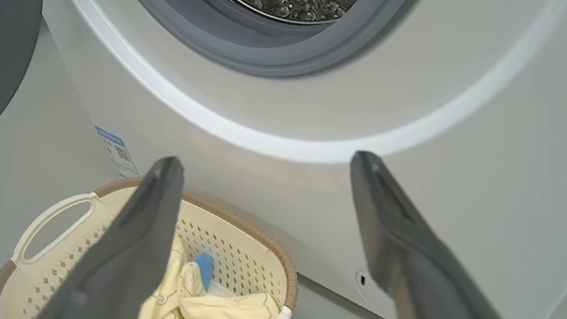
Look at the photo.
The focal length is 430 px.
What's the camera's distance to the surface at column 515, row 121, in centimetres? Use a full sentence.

In this image, the depth of the surface at column 515, row 121 is roughly 24.6 cm.

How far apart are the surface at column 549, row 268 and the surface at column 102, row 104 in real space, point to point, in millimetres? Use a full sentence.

The surface at column 102, row 104 lies at a distance from the surface at column 549, row 268 of about 497 mm.

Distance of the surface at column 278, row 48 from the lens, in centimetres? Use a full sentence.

Seen from the camera, the surface at column 278, row 48 lies at a depth of 33.4 cm.

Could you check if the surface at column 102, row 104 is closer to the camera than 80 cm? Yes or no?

yes

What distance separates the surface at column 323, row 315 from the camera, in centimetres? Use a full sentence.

Seen from the camera, the surface at column 323, row 315 lies at a depth of 51.9 cm.

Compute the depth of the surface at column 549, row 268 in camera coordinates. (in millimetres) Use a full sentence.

Seen from the camera, the surface at column 549, row 268 lies at a depth of 304 mm.

